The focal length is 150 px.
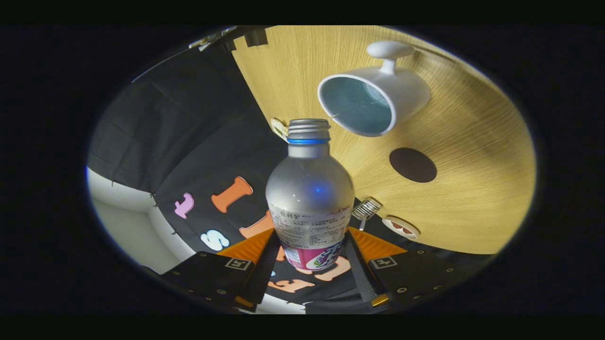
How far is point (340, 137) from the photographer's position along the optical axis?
29.4 cm

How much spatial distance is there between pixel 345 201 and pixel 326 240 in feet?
0.121

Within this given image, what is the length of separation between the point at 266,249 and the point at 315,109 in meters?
0.276

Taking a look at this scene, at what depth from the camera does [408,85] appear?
0.065 m

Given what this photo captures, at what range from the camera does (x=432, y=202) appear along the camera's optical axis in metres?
0.203

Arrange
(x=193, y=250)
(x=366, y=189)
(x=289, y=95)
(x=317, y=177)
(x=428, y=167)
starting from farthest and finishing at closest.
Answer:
1. (x=193, y=250)
2. (x=366, y=189)
3. (x=289, y=95)
4. (x=428, y=167)
5. (x=317, y=177)

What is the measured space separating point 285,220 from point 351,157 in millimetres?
276

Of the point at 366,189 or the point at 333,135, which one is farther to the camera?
the point at 366,189

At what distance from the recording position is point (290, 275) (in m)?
0.670

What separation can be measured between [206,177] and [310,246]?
824 mm

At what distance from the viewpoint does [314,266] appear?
0.119m

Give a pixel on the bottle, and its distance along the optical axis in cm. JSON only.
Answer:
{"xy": [309, 196], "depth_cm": 8.8}

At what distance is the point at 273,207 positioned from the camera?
0.328ft

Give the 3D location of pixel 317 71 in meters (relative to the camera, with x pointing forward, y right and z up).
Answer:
(0.173, 0.017, 0.173)

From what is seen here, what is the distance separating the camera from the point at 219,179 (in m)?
0.726

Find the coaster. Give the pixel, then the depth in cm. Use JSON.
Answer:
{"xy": [412, 165], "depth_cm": 18.6}

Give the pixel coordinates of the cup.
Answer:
(373, 99)

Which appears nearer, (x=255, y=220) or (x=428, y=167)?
(x=428, y=167)

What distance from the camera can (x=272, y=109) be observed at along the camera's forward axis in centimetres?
46.0

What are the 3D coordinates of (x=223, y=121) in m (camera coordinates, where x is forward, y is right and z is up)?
(0.720, -0.456, 0.349)
